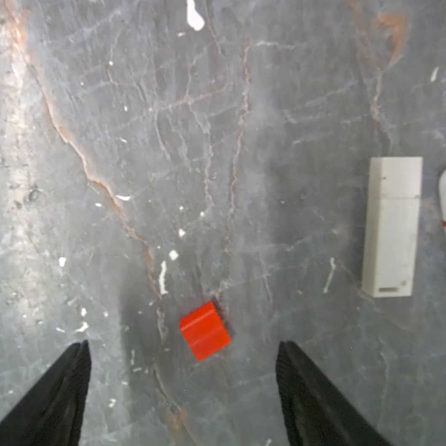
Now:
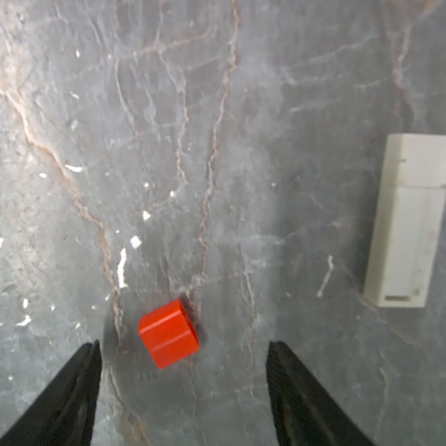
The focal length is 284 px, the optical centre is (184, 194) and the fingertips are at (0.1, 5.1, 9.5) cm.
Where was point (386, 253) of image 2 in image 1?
[376, 252]
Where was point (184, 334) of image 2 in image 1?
[216, 330]
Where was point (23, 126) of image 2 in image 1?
[82, 166]
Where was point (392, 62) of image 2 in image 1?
[370, 101]
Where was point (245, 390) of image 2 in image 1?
[268, 378]
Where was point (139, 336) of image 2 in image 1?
[179, 334]
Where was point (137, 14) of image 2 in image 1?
[171, 76]
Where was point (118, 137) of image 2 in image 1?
[158, 171]
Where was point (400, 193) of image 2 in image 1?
[383, 204]
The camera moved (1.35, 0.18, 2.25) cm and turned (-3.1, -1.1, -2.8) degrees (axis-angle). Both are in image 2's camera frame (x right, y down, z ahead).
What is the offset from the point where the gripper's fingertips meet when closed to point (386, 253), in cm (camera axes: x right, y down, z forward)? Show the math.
Same point in image 1: (376, 252)
Lens distortion: small
Corrected for the turn = (376, 252) rotated by (3.1, 1.1, 2.8) degrees = (379, 246)
Disparity in x = 379 − 386 = -7 px, too small to triangulate
Depth ≈ 9.6 cm
Right of the camera = (x − centre x) × depth ÷ focal length = (386 − 184) × 9.6 ÷ 284 = 6.8 cm
Down from the camera = (y − centre y) × depth ÷ focal length = (253 − 194) × 9.6 ÷ 284 = 2.0 cm
From the fingertips = (right, down, depth) − fingertips = (6.8, 2.0, 9.6) − (0.1, 5.1, 9.5) = (6.7, -3.1, 0.1) cm
Between the fingers? no
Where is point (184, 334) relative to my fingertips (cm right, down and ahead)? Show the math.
Same point in image 1: (216, 330)
Lens distortion: small
Corrected for the turn = (216, 330) rotated by (3.1, 1.1, 2.8) degrees = (215, 313)
Disparity in x = 215 − 184 = 31 px
Pixels from centre = 215 − 184 = 31 px
Depth = (focal length × move right − pixels from centre × move ahead) ÷ disparity = (284 × 1.35 − 31 × 2.25) ÷ 31 = (383.4 − 69.75) ÷ 31 = 313.65 ÷ 31 = 10.1 cm
Right of the camera ≈ 0.0 cm
Down from the camera ≈ 4.7 cm
From the fingertips = (right, down, depth) − fingertips = (0.0, 4.7, 10.1) − (0.1, 5.1, 9.5) = (-0.1, -0.4, 0.6) cm
Between the fingers? maybe
